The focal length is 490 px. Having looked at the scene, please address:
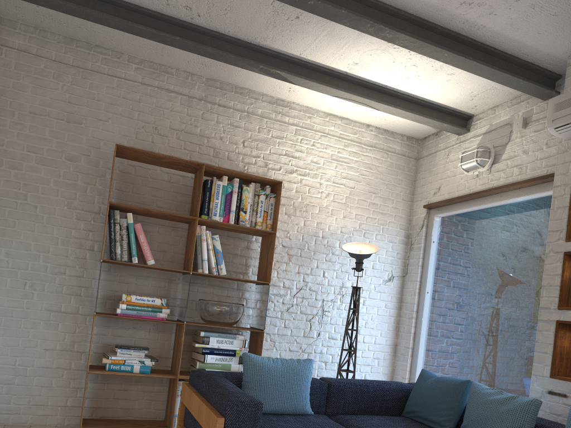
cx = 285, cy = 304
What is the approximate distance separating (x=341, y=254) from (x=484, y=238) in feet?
4.24

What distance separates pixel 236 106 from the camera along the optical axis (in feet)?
14.1

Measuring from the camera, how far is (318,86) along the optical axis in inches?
150

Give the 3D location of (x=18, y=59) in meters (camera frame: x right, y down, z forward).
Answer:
(-2.01, -1.85, 3.66)

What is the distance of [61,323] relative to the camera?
3.82 metres

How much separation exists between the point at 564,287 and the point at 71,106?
12.5 ft

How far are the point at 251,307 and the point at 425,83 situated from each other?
7.68 feet

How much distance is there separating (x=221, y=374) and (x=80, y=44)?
2813mm

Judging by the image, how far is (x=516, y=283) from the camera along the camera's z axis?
378cm

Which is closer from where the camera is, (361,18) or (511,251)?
(361,18)

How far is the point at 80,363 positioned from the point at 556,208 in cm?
367

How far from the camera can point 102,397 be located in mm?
3956

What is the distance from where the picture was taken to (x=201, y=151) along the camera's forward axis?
418cm

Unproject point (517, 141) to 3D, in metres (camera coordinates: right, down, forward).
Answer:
(1.82, -1.28, 3.81)

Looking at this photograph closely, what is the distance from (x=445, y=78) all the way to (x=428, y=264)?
5.48 ft

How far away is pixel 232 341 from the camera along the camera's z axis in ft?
13.2

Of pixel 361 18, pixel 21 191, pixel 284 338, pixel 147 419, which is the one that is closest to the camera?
pixel 361 18

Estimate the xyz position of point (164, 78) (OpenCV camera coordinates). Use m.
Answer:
(-1.01, -1.89, 4.05)

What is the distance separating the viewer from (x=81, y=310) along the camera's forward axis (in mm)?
3874

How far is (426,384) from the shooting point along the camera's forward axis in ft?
11.9

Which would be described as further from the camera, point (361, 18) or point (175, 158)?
point (175, 158)

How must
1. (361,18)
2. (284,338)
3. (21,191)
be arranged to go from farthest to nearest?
(284,338) > (21,191) > (361,18)

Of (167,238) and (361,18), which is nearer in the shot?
(361,18)
